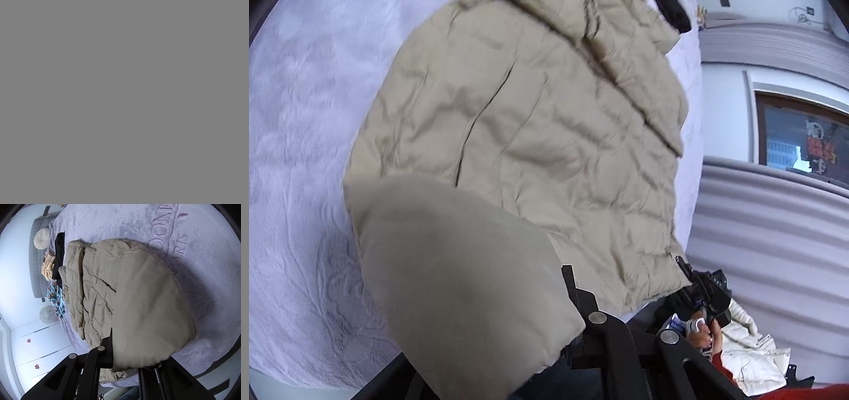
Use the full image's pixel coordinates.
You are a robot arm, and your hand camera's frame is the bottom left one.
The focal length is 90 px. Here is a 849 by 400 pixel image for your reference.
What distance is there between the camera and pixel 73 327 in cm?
56.5

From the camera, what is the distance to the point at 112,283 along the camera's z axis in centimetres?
16.0

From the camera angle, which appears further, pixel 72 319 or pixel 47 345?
pixel 47 345

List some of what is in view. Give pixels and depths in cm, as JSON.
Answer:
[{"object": "jacket", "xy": [105, 279], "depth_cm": 17.5}]

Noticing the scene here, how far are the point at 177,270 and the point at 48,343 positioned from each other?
2416 millimetres

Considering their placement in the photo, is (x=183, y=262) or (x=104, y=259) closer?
(x=183, y=262)

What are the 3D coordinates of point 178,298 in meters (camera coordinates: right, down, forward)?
(0.054, -0.008, 0.071)

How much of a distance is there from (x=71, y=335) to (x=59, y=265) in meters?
0.713

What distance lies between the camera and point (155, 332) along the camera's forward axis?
6.5 centimetres

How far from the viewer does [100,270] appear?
18.1 cm

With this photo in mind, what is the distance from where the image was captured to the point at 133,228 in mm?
118

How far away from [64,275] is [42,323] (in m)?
2.334

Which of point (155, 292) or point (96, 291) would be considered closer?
point (155, 292)

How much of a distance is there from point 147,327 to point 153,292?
2.9cm

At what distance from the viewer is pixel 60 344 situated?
1722mm

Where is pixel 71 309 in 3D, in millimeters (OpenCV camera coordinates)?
(-251, 12, 461)

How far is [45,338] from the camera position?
5.384ft

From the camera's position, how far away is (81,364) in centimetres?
6.4
